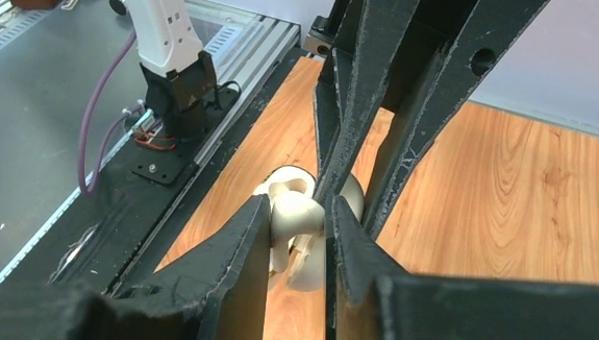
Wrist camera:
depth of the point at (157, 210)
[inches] 23.3 inches
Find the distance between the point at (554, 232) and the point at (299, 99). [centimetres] 40.8 centimetres
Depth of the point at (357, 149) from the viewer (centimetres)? 15.3 centimetres
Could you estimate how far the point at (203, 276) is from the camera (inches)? 3.2 inches
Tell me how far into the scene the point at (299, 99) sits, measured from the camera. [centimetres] 71.6 centimetres
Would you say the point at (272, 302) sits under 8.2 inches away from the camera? no
